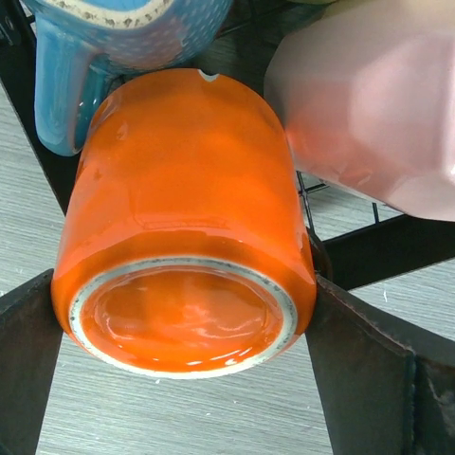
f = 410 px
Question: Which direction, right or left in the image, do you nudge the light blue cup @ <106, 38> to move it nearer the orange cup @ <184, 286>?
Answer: right

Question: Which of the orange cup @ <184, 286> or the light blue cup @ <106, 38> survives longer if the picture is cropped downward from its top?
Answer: the orange cup

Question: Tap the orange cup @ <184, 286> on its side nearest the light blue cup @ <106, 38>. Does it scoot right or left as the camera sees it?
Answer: right

